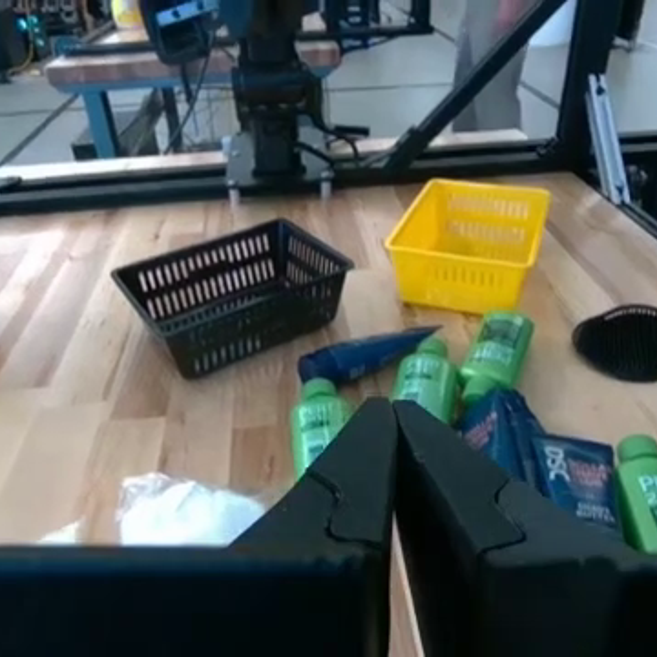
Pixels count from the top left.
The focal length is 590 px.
### Which way across the photo must the black basket @ (185,291) be dragged so that it reaches the black disc? Answer right or left.
Right.

### Would the gripper's fingertips be short of the black disc after a 30 in push forward?
No.

